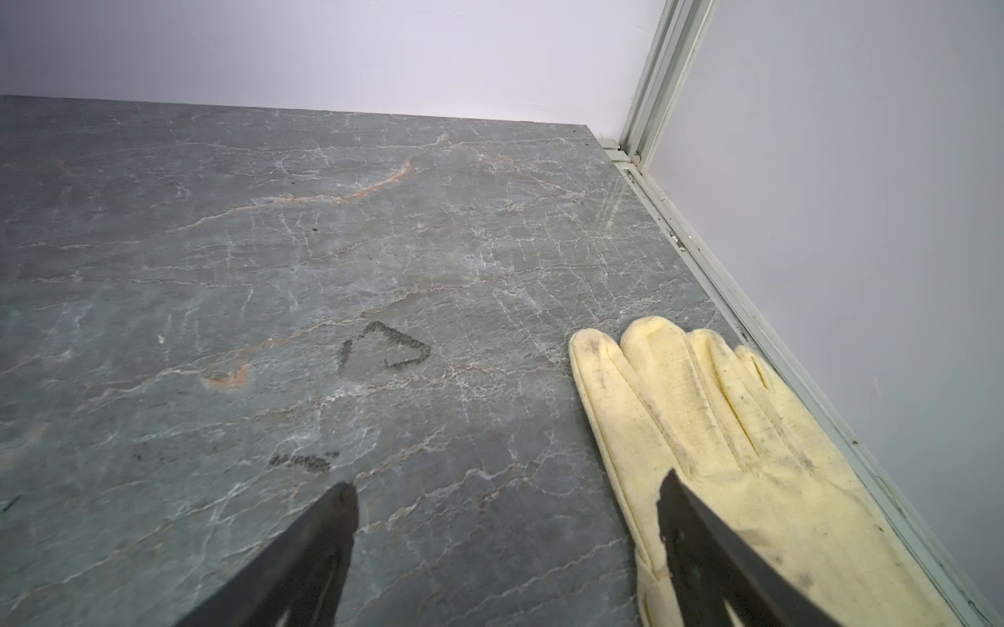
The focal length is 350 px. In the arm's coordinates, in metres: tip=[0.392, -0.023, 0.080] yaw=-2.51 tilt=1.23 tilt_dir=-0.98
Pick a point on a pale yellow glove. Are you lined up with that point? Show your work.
Pale yellow glove: at (692, 408)
Going straight down, the gripper lands at: (487, 558)
Gap right in the image ≈ 0.106 m
Gap up in the image ≈ 0.061 m
Image right, in the arm's axes = (cos(yaw), sin(yaw)) = (cos(-2.51), sin(-2.51)) = (-0.807, -0.590)
Image up, in the arm's axes = (-sin(yaw), cos(yaw)) = (0.590, -0.807)
Move = gap right × image right + gap up × image up = 0.106 × (-0.807, -0.590) + 0.061 × (0.590, -0.807) = (-0.050, -0.112) m
Target = tip + move = (0.392, -0.023) + (-0.050, -0.112) = (0.342, -0.135) m
Distance to move = √((-0.050)² + (-0.112)²) = 0.123 m
Lined up (within 0.02 m)? 0.123 ≥ 0.02, so no
